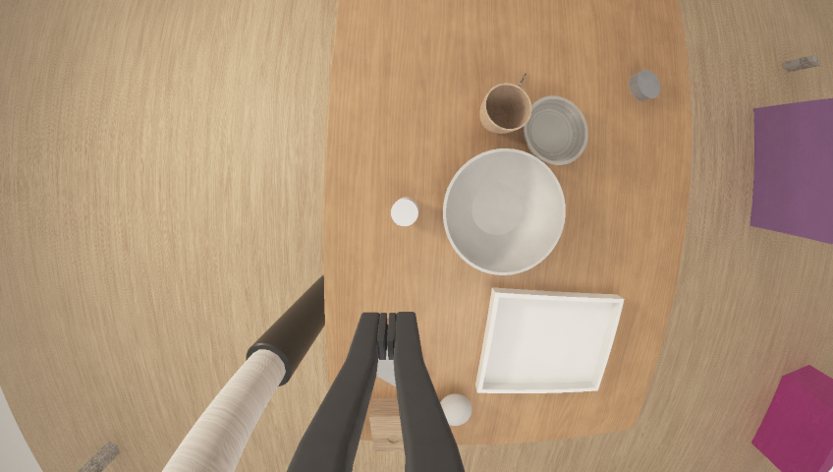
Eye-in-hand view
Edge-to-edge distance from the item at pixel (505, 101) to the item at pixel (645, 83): 225 millimeters
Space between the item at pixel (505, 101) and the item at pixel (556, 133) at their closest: 11 millimeters
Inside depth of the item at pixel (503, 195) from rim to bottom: 59 millimeters
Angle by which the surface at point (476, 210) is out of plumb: 88°
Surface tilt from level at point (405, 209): 0°
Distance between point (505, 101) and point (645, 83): 254 millimeters
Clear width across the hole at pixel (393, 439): 20 millimeters
